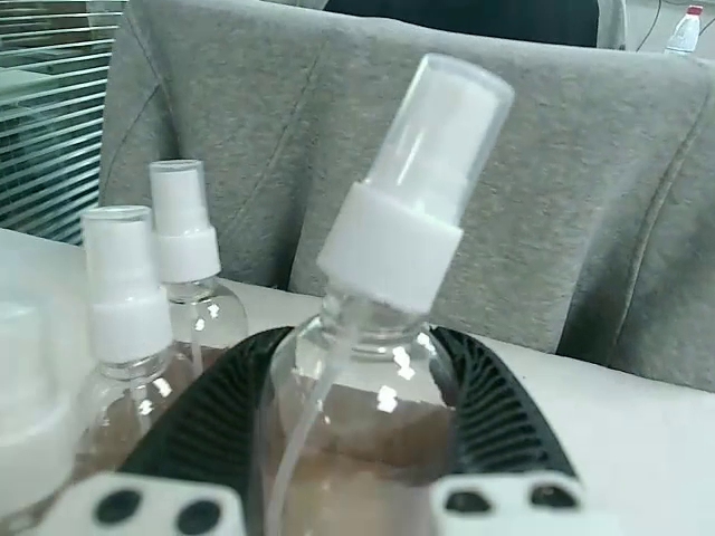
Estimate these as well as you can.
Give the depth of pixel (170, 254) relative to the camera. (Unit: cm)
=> Roughly 18 centimetres.
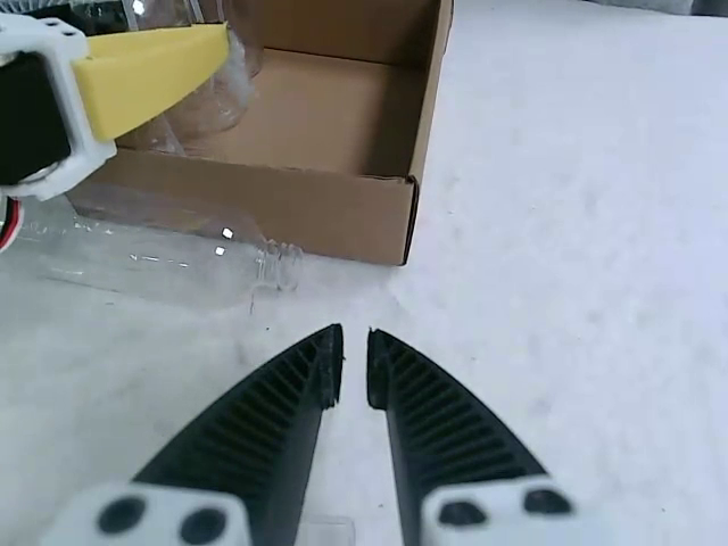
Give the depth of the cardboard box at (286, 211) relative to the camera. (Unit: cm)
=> Roughly 20 centimetres.
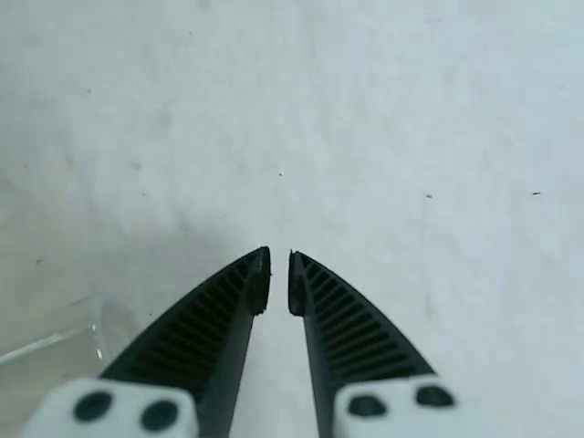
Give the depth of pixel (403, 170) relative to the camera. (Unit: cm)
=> Roughly 17 centimetres.
